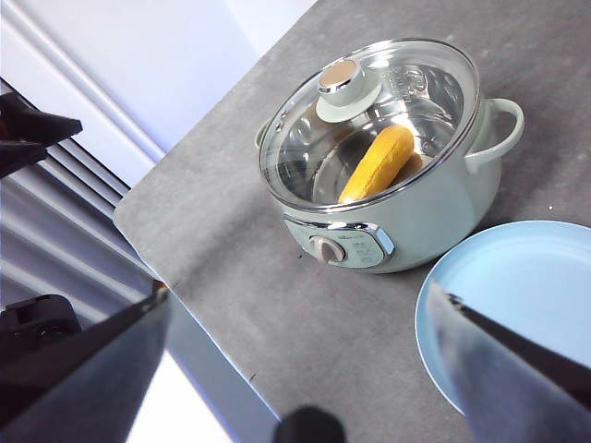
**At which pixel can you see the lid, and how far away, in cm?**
(369, 121), 52 cm

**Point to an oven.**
I don't see any oven in this image.

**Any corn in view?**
Yes.

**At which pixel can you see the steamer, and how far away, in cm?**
(388, 222), 38 cm

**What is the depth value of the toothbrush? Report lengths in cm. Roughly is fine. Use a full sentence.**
The camera can't see the toothbrush from here.

